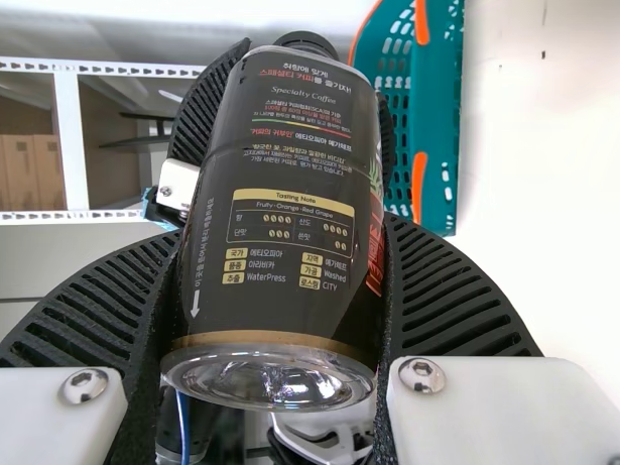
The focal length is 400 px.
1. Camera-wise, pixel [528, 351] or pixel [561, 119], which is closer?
pixel [528, 351]
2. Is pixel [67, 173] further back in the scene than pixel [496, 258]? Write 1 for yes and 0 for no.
1
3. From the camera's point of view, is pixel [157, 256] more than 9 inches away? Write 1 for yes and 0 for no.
0
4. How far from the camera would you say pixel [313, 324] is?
roughly 3.4 inches
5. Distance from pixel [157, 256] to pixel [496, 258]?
roughly 16.1 inches
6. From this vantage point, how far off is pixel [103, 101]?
roughly 46.7 inches
